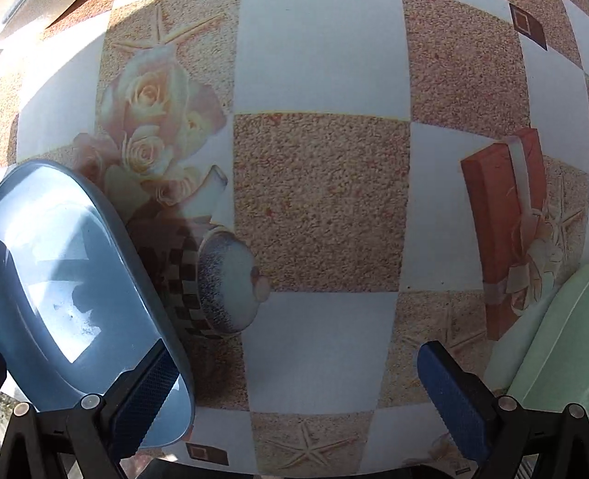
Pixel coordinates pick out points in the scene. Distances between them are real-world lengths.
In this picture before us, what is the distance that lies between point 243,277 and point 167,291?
0.034 meters

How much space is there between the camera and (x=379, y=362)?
0.113 meters

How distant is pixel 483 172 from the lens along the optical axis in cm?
9.1

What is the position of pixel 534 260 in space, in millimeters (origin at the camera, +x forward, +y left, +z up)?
(96, -109, -7)

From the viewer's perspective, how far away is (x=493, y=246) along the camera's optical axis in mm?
97

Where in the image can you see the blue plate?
[63,285]

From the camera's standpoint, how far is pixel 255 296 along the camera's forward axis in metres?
0.109

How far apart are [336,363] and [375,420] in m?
0.046

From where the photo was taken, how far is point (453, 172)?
0.092 meters

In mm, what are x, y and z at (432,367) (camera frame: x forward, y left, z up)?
(93, -53, -48)

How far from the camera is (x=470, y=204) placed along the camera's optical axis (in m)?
0.094

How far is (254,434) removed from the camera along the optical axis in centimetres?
12.9

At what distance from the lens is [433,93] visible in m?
0.086

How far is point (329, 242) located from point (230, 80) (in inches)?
2.74

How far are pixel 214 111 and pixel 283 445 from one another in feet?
0.545

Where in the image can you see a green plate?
(580, 336)
